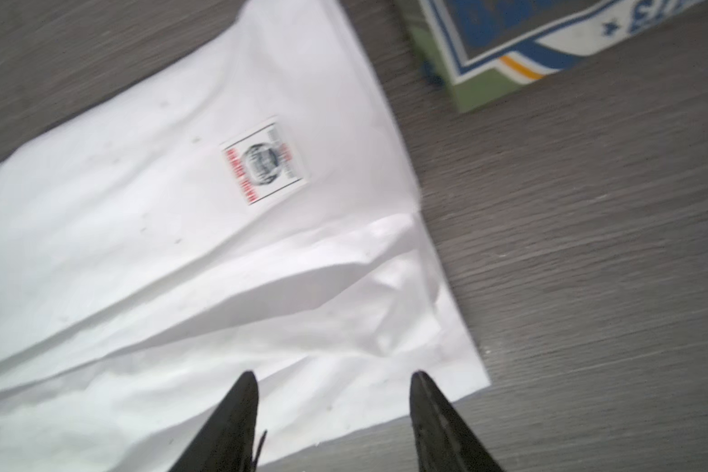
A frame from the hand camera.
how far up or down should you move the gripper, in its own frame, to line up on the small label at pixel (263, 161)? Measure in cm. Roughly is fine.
Up by 3 cm.
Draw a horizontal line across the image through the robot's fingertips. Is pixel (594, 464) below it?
Yes.
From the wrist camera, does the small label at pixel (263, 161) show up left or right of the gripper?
Left.
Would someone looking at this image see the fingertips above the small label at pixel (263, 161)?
No.
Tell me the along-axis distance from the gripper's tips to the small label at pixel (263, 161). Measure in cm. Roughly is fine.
Around 11 cm.
